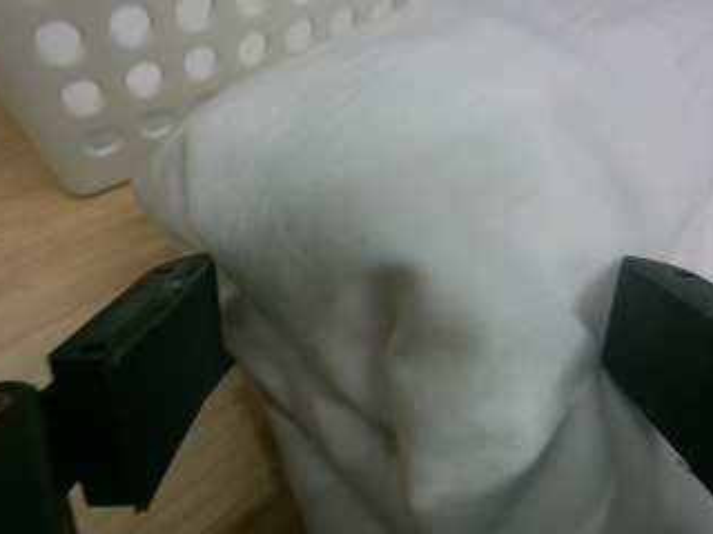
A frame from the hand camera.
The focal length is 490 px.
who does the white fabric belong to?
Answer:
can't tell from the photo
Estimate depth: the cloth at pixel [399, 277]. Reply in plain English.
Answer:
The camera is 8.2 cm from the cloth at pixel [399, 277].
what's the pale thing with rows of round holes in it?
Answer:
looks like a plastic basket
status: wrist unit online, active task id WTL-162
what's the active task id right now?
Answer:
WTL-162
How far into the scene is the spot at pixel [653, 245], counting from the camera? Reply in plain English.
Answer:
The spot at pixel [653, 245] sits about 10.5 cm away.
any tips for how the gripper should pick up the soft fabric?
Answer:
pinch a bunched-up fold and lift slowly
